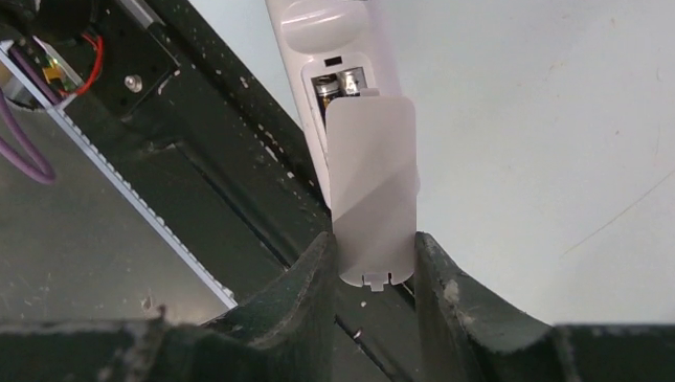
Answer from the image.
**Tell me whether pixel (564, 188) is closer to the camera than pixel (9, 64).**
Yes.

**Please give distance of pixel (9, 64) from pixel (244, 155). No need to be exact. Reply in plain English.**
The distance of pixel (9, 64) from pixel (244, 155) is about 9 inches.

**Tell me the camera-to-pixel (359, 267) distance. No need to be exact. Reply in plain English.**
Looking through the camera, pixel (359, 267) is about 6 inches away.

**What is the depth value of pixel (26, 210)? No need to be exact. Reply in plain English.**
The distance from the camera to pixel (26, 210) is 17 inches.

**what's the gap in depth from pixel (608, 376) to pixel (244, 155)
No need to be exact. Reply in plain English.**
How much farther pixel (244, 155) is than pixel (608, 376) from the camera: 14 inches.

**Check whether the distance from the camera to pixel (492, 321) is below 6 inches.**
Yes.

